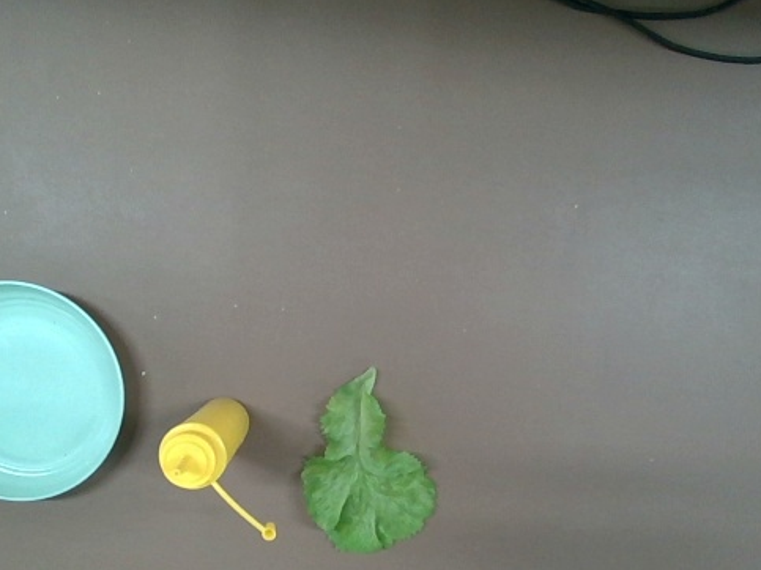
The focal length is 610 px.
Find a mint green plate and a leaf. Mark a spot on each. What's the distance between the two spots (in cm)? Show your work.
Mint green plate: at (13, 380), depth ≈ 55.8 cm
Leaf: at (369, 493), depth ≈ 56.1 cm
Gap in the image plane ≈ 34.4 cm
Depth gap = 56.1 - 55.8 = 0.3 cm
Total distance = sqrt(gap in the image plane^2 + depth gap^2) = sqrt(34.4^2 + 0.3^2) = 34.4 cm
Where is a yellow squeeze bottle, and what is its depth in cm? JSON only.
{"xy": [199, 449], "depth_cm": 41.5}
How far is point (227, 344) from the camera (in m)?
0.56
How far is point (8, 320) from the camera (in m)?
0.55
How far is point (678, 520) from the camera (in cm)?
57.3
